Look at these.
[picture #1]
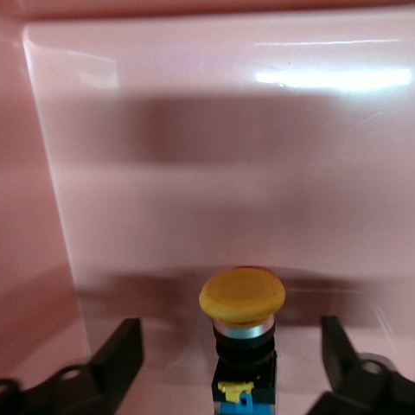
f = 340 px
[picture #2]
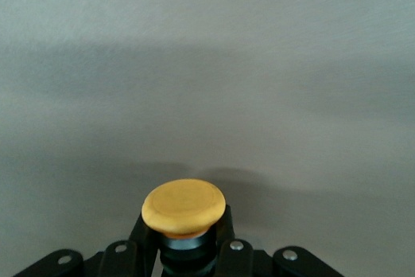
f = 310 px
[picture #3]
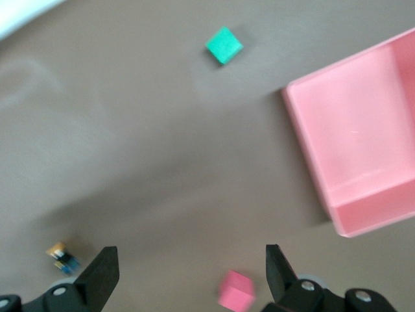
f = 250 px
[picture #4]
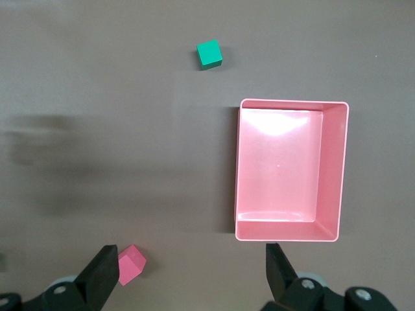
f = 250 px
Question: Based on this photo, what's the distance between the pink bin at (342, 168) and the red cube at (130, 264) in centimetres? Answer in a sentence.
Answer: The distance of the pink bin at (342, 168) from the red cube at (130, 264) is about 55.5 cm.

